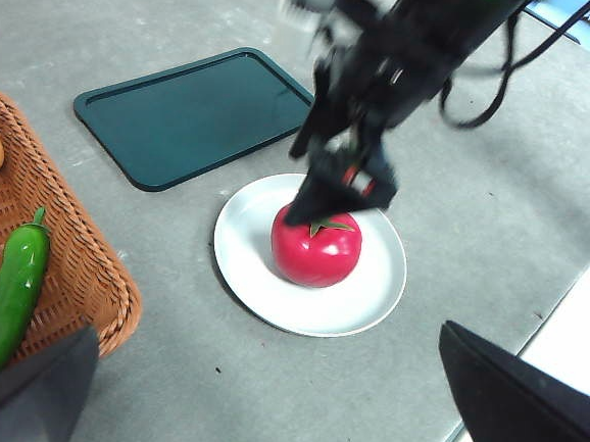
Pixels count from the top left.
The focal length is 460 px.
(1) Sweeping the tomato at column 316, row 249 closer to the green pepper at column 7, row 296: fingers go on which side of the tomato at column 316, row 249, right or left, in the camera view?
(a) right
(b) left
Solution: a
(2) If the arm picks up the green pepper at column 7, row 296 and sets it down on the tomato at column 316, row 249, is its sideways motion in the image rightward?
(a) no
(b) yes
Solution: b
